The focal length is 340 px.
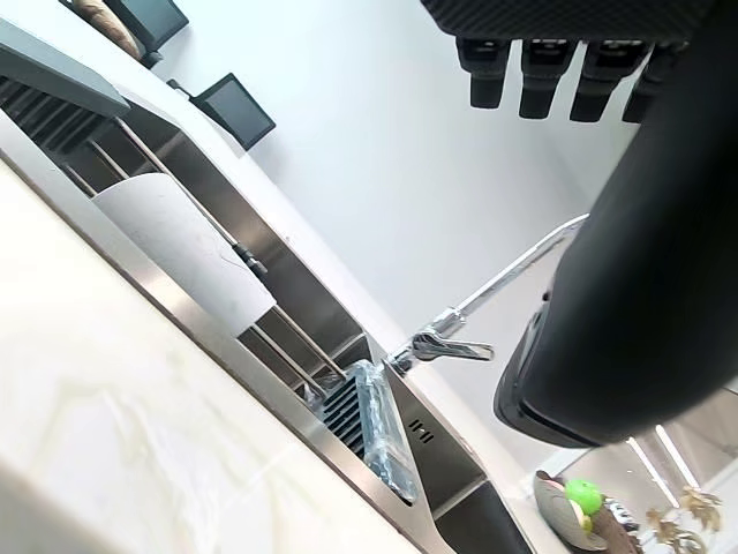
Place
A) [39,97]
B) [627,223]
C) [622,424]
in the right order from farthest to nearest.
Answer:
1. [39,97]
2. [622,424]
3. [627,223]

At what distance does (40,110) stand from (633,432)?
0.830 feet

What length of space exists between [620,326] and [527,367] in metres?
0.07

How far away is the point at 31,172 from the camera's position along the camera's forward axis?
0.257 feet

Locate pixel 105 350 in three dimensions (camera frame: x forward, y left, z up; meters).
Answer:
(0.061, 0.050, -0.010)

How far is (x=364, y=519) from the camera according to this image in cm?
8.8

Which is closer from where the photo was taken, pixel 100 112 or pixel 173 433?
pixel 173 433

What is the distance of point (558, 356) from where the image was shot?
76 millimetres

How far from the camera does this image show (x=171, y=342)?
7.8 cm

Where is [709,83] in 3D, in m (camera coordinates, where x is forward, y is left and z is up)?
(0.039, -0.037, 0.024)

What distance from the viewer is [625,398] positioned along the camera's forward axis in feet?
0.30

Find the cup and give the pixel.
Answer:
(185, 248)

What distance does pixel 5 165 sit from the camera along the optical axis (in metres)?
0.07

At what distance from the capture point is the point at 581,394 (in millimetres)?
101

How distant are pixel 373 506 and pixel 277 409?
0.04 m

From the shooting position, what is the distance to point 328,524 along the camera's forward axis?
7.7 cm

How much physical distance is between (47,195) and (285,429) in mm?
76

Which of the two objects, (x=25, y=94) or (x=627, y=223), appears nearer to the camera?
(x=627, y=223)
